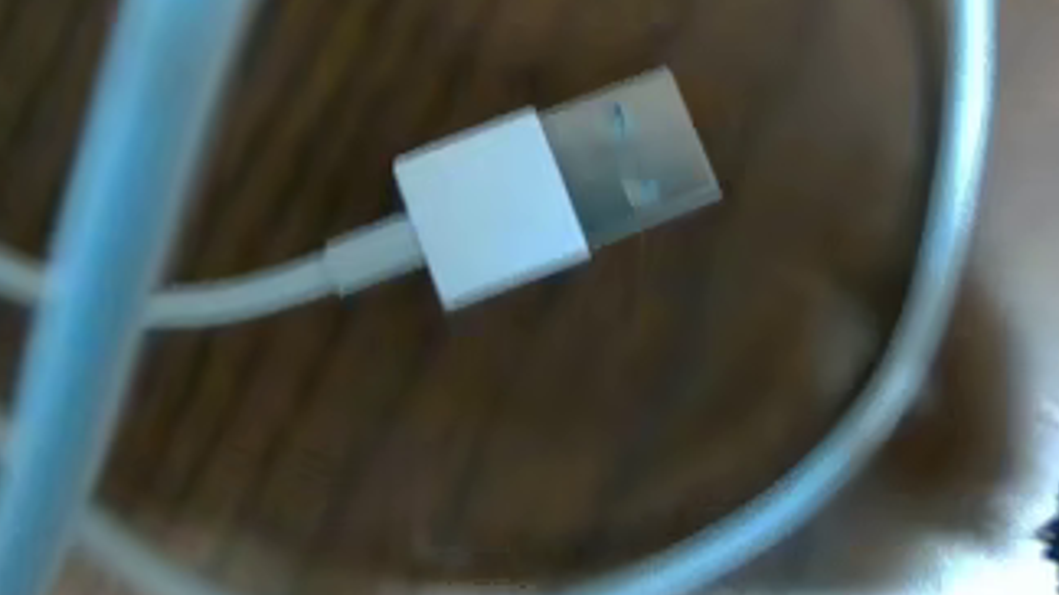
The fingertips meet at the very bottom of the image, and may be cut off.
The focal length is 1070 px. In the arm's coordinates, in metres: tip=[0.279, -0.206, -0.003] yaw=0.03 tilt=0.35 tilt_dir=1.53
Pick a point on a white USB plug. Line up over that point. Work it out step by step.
White USB plug: at (560, 178)
Where the gripper would land: (522, 541)
Offset right in the image: about 0.003 m
Offset up in the image: about 0.036 m
Image right, in the arm's axes = (cos(yaw), sin(yaw)) = (cos(0.03), sin(0.03)) = (1.000, 0.030)
Image up, in the arm's axes = (-sin(yaw), cos(yaw)) = (-0.030, 1.000)
Move = offset right * image right + offset up * image up = 0.003 * (1.000, 0.030) + 0.036 * (-0.030, 1.000) = (0.002, 0.036) m
New position = tip + move = (0.279, -0.206) + (0.002, 0.036) = (0.281, -0.170) m
Length of the move = sqrt(0.002^2 + 0.036^2) = 0.036 m
Lined up before the move (within 0.02 m)? 0.036 >= 0.02, so no
